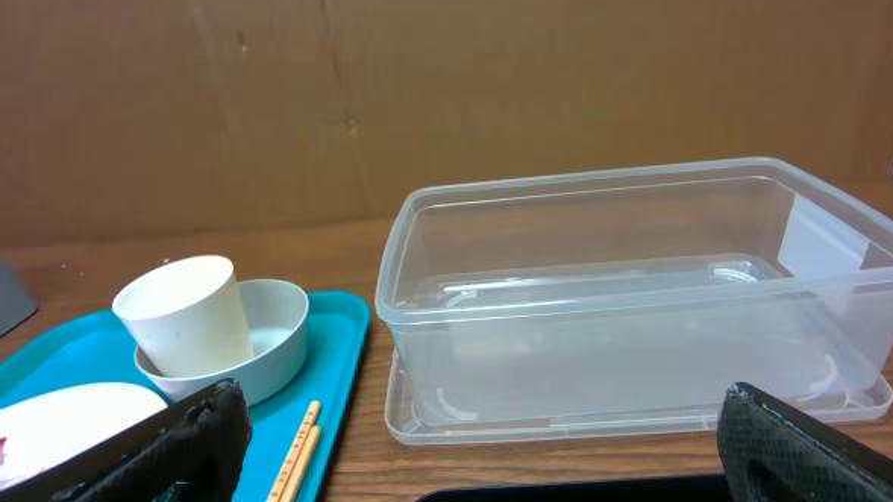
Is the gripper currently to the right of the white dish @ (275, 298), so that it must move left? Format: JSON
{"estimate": true}
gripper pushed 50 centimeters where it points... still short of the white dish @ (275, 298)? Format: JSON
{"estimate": false}
